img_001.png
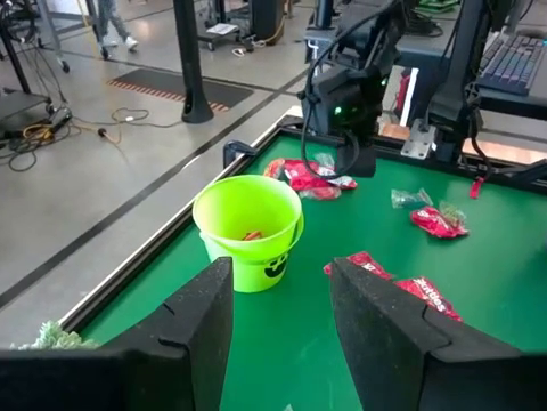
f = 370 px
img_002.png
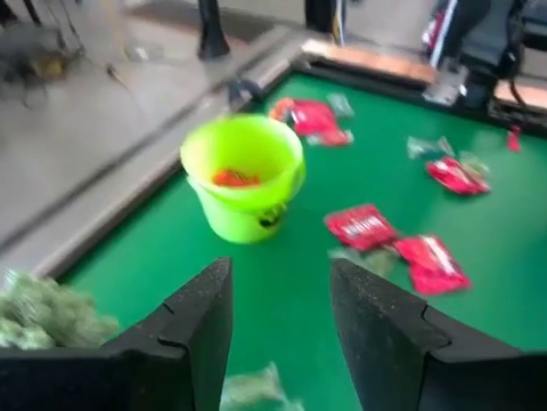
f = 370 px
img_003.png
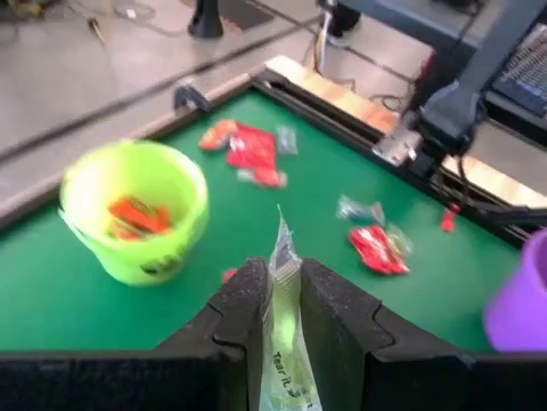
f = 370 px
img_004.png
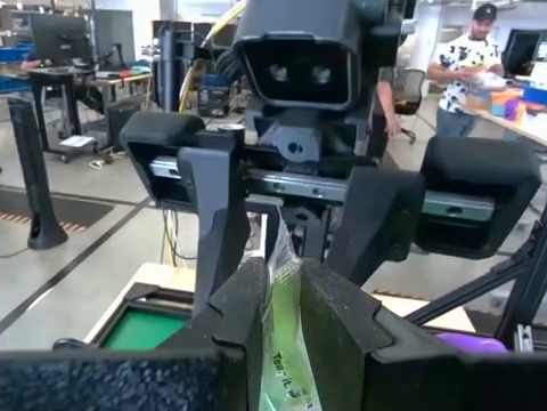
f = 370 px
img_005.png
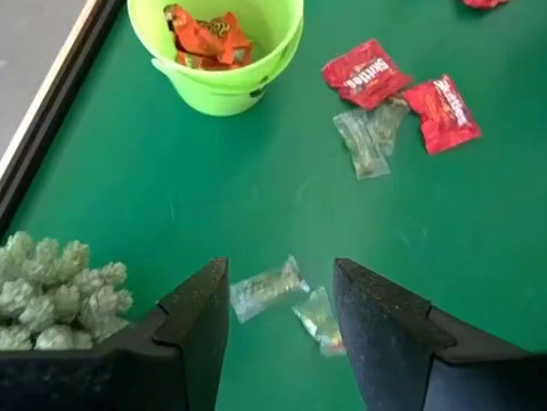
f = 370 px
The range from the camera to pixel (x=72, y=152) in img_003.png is 1.68 metres.
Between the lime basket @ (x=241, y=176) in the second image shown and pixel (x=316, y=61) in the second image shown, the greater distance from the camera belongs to pixel (x=316, y=61) in the second image shown.
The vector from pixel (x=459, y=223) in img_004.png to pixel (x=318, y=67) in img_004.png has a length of 0.09 metres.
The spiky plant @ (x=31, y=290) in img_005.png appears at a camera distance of 0.23 metres.
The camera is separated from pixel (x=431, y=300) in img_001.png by 0.51 metres.
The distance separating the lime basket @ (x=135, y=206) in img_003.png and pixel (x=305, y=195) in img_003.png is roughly 0.27 metres.
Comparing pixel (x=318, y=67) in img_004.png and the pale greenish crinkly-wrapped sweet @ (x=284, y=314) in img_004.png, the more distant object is pixel (x=318, y=67) in img_004.png.
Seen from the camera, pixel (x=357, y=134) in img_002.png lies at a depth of 0.67 metres.
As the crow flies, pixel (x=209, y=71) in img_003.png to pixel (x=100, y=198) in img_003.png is 2.13 metres.
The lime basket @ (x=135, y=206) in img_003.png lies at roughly 0.46 metres from the camera.
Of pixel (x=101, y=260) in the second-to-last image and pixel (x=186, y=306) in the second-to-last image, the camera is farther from pixel (x=101, y=260) in the second-to-last image.
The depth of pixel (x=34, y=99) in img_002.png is 2.40 metres.
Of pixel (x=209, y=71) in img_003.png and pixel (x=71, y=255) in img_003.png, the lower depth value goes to pixel (x=71, y=255) in img_003.png.
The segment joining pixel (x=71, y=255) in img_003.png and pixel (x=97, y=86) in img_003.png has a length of 1.92 metres.
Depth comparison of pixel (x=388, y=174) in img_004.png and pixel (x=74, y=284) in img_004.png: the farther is pixel (x=74, y=284) in img_004.png.
